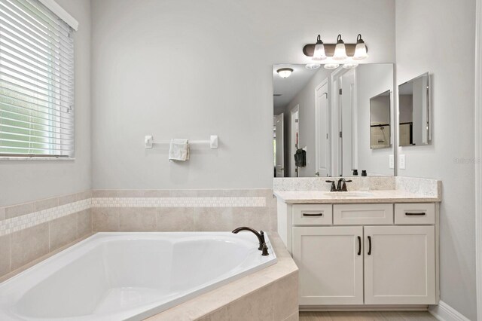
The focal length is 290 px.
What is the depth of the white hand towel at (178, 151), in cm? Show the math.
Opposite edges: (178, 138), (178, 161)
Actual size ≈ 19.4 cm
Apparent size = 161 - 138 = 23 px
Distance from the camera = focal length * actual size / apparent size = 290 * 19.4 / 23 = 244.6 cm
